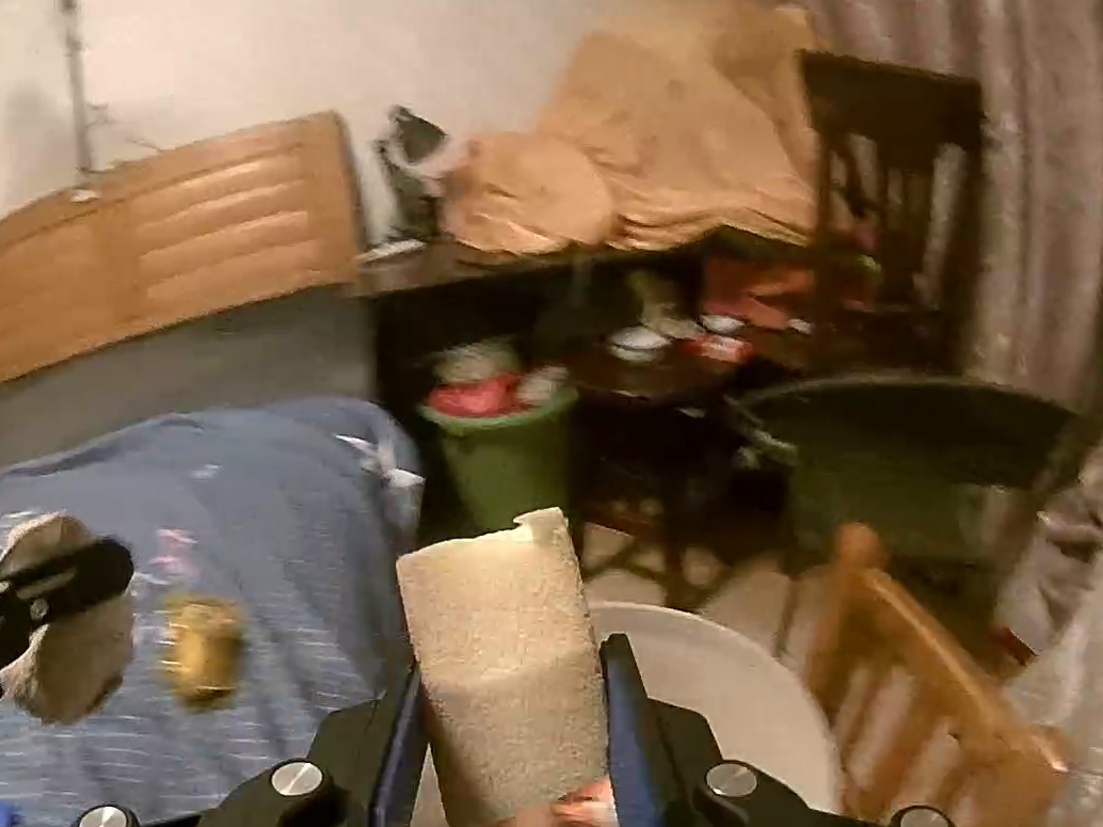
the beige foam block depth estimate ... 11.3 cm.
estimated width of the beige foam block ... 3.1 cm.
